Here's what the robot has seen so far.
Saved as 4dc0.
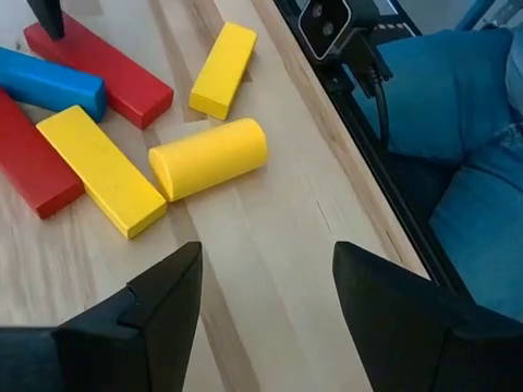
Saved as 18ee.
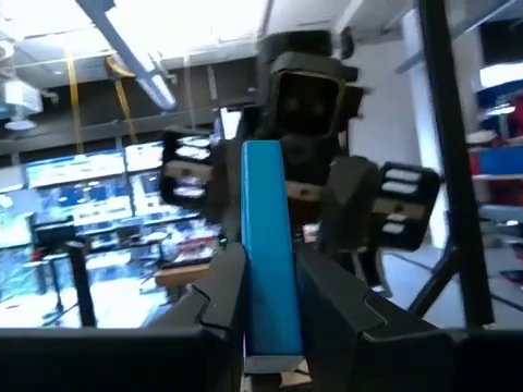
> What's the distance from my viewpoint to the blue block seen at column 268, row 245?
The depth of the blue block seen at column 268, row 245 is 103 mm.
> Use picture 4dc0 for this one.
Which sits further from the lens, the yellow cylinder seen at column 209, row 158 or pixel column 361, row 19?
Between the yellow cylinder seen at column 209, row 158 and pixel column 361, row 19, the one that lies farther from the camera is pixel column 361, row 19.
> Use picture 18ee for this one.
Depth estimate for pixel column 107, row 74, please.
Judging by eye, pixel column 107, row 74 is 4268 mm from the camera.
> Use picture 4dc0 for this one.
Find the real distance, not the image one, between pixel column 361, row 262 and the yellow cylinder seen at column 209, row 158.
Pixel column 361, row 262 and the yellow cylinder seen at column 209, row 158 are 110 mm apart.
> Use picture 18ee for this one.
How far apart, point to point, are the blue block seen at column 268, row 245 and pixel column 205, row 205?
Pixel column 205, row 205 lies at a distance from the blue block seen at column 268, row 245 of about 139 mm.
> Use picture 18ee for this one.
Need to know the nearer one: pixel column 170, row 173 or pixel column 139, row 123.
Of pixel column 170, row 173 and pixel column 139, row 123, the lower depth value goes to pixel column 170, row 173.
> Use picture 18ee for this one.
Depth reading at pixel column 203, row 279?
The camera sees pixel column 203, row 279 at a depth of 79 mm.
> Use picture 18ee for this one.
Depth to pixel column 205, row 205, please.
From where the picture was taken, pixel column 205, row 205 is about 236 mm away.
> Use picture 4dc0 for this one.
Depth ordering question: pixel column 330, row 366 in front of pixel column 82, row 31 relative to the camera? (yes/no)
Yes
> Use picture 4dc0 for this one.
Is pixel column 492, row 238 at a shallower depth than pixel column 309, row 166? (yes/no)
No
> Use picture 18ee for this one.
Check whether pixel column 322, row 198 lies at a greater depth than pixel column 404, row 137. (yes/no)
No
